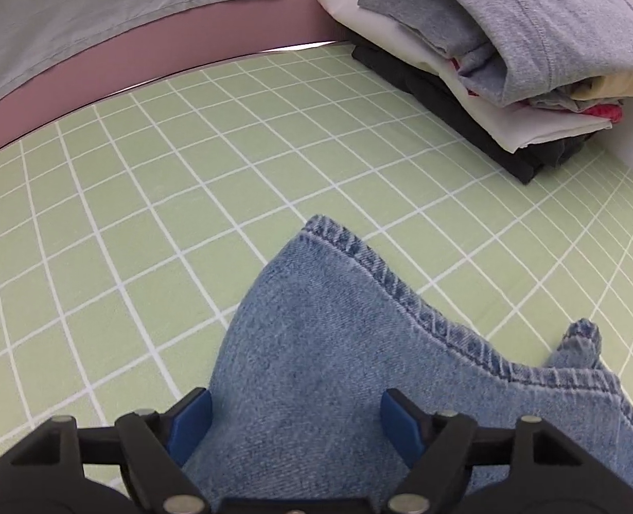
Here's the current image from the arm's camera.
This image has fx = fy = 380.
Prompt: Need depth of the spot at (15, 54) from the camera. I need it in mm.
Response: Its depth is about 230 millimetres.

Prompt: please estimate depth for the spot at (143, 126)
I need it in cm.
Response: The depth is 28.5 centimetres.

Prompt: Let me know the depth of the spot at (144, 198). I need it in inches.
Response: 9.2 inches or so.

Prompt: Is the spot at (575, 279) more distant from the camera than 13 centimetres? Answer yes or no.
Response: yes

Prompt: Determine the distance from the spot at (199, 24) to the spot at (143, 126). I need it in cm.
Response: roughly 14.9 centimetres

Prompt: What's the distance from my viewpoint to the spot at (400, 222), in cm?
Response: I'd say 25.0 centimetres.

